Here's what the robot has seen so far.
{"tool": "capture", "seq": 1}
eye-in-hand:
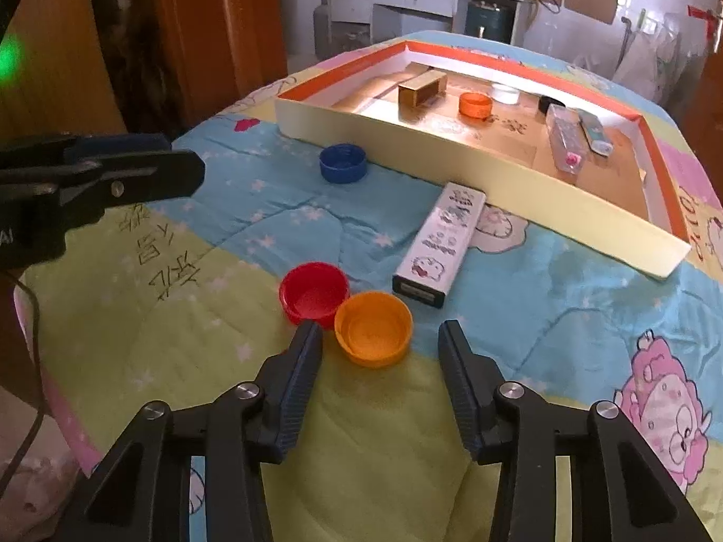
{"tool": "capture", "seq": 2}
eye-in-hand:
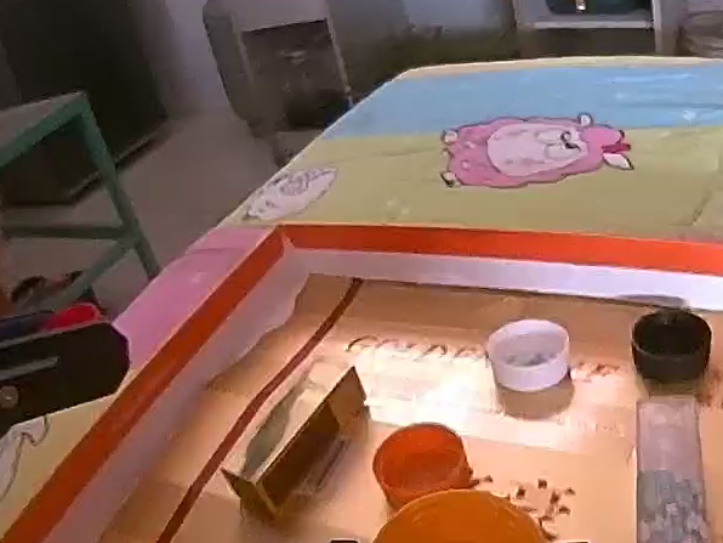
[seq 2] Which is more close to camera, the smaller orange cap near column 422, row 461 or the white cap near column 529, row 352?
The smaller orange cap.
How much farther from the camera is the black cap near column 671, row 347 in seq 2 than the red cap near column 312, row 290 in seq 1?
135 millimeters.
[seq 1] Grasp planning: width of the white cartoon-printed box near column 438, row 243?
25 millimeters.
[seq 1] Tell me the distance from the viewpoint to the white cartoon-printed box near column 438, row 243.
154 millimeters.
